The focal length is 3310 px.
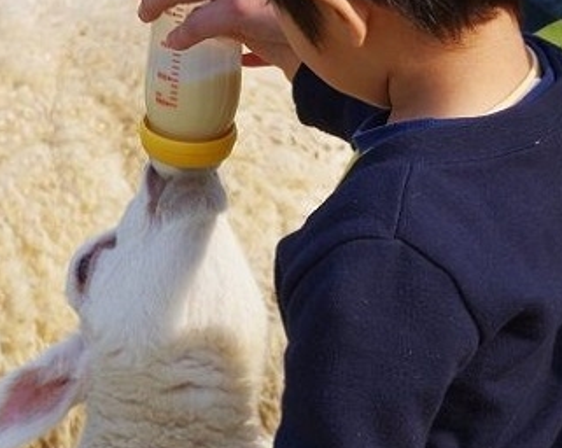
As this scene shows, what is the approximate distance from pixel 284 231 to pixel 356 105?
71.7 inches

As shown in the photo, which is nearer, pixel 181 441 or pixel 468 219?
pixel 468 219

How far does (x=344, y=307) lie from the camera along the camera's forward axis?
2.73 m

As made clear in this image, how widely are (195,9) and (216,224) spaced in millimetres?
262

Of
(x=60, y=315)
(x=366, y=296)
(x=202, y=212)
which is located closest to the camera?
(x=366, y=296)

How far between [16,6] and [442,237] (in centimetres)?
306

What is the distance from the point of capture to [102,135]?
5.48 meters

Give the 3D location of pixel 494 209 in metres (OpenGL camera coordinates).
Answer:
(0.18, 0.01, -2.88)

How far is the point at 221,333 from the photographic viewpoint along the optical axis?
360 centimetres

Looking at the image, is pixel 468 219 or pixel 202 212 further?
pixel 202 212

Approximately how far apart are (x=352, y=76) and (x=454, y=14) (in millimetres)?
146

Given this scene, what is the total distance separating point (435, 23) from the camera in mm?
2871

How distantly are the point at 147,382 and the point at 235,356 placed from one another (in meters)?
0.10

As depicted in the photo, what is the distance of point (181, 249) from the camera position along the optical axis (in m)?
3.58

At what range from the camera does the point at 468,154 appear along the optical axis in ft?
9.45

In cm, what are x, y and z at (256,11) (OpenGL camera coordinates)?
(-3, 22, -342)

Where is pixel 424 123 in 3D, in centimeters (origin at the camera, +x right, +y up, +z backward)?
(12, 9, -288)

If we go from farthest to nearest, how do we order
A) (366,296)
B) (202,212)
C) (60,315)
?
1. (60,315)
2. (202,212)
3. (366,296)

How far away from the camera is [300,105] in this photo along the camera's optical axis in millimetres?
3678

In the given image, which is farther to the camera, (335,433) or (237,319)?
(237,319)

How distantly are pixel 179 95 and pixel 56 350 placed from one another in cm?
41

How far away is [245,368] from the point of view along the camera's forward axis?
366 cm

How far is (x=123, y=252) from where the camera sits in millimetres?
3660
